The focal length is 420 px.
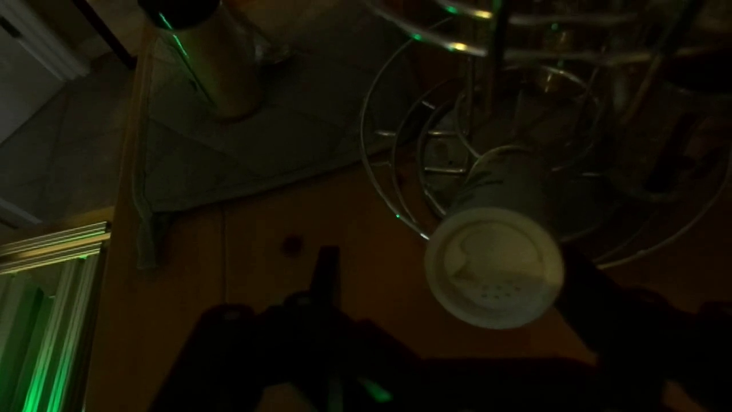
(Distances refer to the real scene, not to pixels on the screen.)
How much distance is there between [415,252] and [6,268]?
417mm

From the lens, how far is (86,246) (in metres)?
0.40

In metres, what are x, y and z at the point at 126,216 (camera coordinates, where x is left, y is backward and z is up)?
(0.162, -0.281, -0.005)

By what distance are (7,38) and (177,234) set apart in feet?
6.57

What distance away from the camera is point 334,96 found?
0.976 ft

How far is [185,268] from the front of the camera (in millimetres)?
253

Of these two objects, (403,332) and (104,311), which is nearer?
(403,332)

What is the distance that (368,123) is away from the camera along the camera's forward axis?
282 mm

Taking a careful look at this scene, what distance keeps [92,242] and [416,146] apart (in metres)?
0.33

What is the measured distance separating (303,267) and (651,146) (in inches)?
6.95

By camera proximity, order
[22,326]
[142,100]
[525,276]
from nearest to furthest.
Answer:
[525,276]
[142,100]
[22,326]

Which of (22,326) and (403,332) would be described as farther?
(22,326)

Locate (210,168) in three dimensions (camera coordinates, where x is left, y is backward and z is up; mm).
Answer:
(106, -283, 27)

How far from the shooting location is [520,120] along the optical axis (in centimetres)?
25.3

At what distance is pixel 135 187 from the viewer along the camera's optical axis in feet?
0.93

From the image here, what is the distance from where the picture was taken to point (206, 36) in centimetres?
24.7

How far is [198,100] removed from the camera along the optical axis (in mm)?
319
